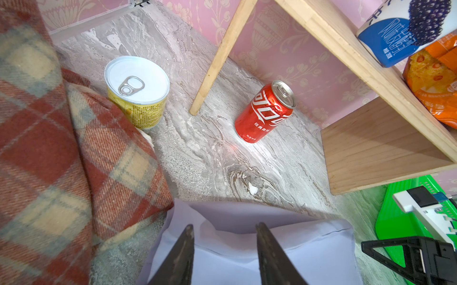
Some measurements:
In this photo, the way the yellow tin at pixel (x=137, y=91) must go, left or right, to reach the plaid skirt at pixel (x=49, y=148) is left.
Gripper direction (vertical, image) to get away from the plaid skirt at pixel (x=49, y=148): down.
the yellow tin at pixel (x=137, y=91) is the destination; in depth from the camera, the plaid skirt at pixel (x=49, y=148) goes farther
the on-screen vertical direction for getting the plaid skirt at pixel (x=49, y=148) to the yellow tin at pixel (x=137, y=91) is up
